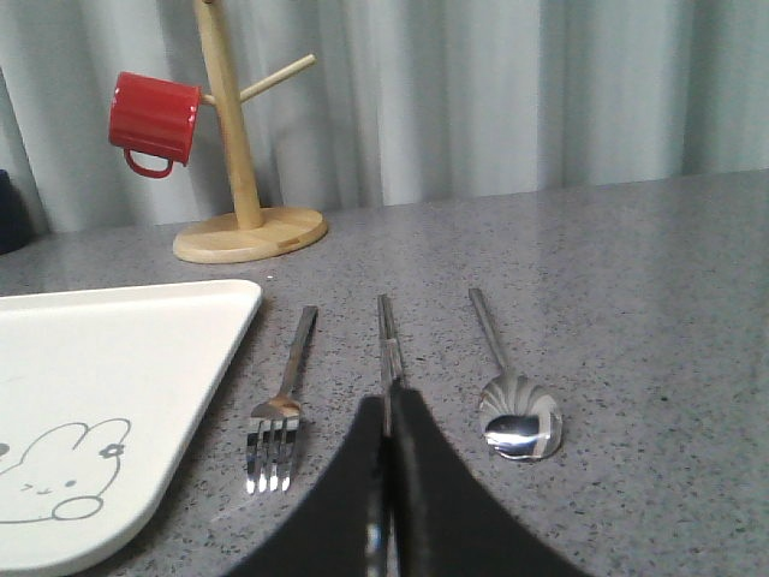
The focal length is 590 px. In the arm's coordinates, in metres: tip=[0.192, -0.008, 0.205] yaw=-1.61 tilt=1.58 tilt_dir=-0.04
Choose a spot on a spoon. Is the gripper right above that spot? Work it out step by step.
Spoon: pixel (512, 403)
Going straight down, the gripper lands: below the picture
Error right in the picture ≈ 0.047 m
Error up in the picture ≈ 0.142 m
Picture right, in the arm's axes = (cos(yaw), sin(yaw)) = (cos(-1.61), sin(-1.61)) = (-0.039, -0.999)
Picture up, in the arm's axes = (-sin(yaw), cos(yaw)) = (0.999, -0.039)
Move = error right × picture right + error up × picture up = 0.047 × (-0.039, -0.999) + 0.142 × (0.999, -0.039) = (0.140, -0.052) m
New position = tip + move = (0.192, -0.008) + (0.140, -0.052) = (0.332, -0.060) m
Distance to move = √(0.140² + (-0.052)²) = 0.149 m
Lined up (within 0.02 m)? 0.149 ≥ 0.02, so no
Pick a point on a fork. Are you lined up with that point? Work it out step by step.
Fork: pixel (285, 398)
Going straight down, the gripper lands: below the picture
Error right in the picture ≈ -0.061 m
Error up in the picture ≈ 0.150 m
Picture right, in the arm's axes = (cos(yaw), sin(yaw)) = (cos(-1.61), sin(-1.61)) = (-0.039, -0.999)
Picture up, in the arm's axes = (-sin(yaw), cos(yaw)) = (0.999, -0.039)
Move = error right × picture right + error up × picture up = -0.061 × (-0.039, -0.999) + 0.150 × (0.999, -0.039) = (0.152, 0.055) m
New position = tip + move = (0.192, -0.008) + (0.152, 0.055) = (0.344, 0.047) m
Distance to move = √(0.152² + 0.055²) = 0.162 m
Lined up (within 0.02 m)? 0.162 ≥ 0.02, so no
